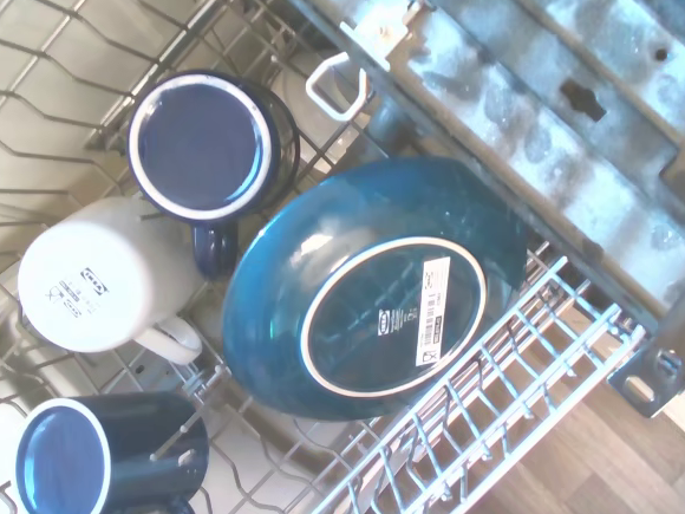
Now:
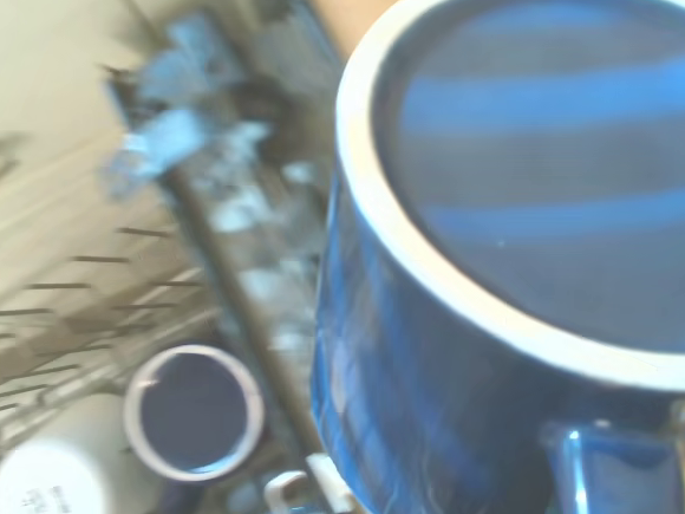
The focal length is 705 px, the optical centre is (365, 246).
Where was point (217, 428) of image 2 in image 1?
[231, 155]
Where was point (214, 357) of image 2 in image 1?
[206, 83]
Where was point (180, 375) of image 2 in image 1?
[176, 114]
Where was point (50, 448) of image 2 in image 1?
[67, 232]
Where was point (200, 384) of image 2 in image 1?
[199, 117]
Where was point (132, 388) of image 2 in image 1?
[132, 140]
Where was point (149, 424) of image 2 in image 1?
[160, 172]
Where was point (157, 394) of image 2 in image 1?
[159, 139]
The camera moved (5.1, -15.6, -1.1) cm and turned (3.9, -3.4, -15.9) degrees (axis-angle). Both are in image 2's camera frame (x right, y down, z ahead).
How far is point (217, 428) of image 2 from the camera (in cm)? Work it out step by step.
Same point in image 1: (231, 155)
Lens distortion: small
Corrected for the turn = (231, 155) rotated by (-3.9, 3.4, 15.9) degrees = (297, 177)
Disparity in y = 177 - 428 = -251 px
Pixels from centre = 177 - 246 = -69 px
Depth = (focal length * move down - pixels from centre * move ahead) / disparity = (705 * (-15.6) - (-69) * (-1.1)) / (-251) = (-10998 - 75.9) / (-251) = -11073.9 / (-251) = 44.1 cm
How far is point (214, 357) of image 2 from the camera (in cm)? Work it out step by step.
Same point in image 1: (206, 83)
Lens distortion: small
Corrected for the turn = (206, 83) rotated by (-3.9, 3.4, 15.9) degrees = (294, 103)
Disparity in y = 103 - 357 = -254 px
Pixels from centre = 103 - 246 = -143 px
Depth = (focal length * move down - pixels from centre * move ahead) / disparity = (705 * (-15.6) - (-143) * (-1.1)) / (-254) = (-10998 - 157.3) / (-254) = -11155.3 / (-254) = 43.9 cm
